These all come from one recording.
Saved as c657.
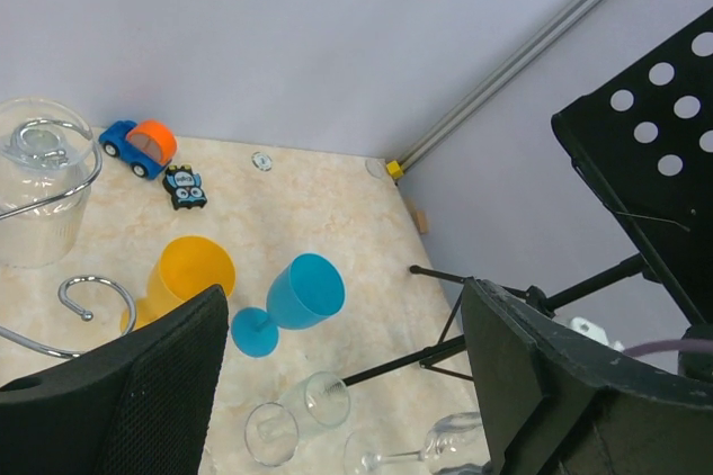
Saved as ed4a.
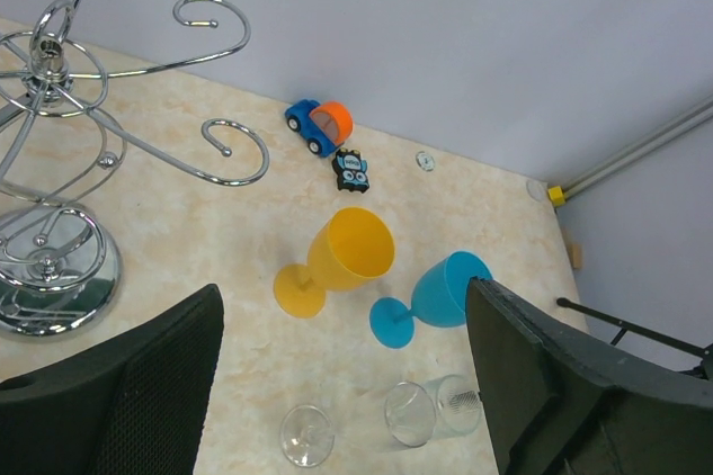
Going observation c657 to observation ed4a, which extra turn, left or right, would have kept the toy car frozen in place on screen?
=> right
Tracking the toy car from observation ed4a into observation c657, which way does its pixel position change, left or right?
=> left
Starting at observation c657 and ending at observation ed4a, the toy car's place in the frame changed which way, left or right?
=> right
